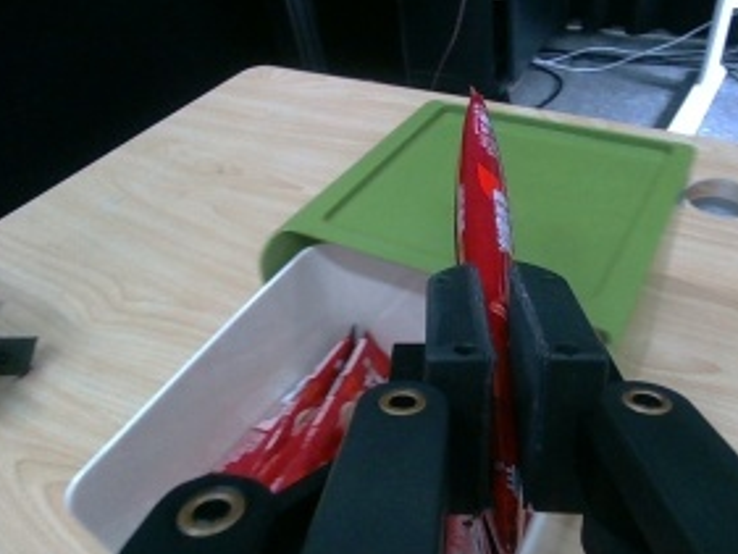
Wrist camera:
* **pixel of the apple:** not in view
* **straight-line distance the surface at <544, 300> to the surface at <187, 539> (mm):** 58
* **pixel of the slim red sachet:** <484, 190>
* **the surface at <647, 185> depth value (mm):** 224
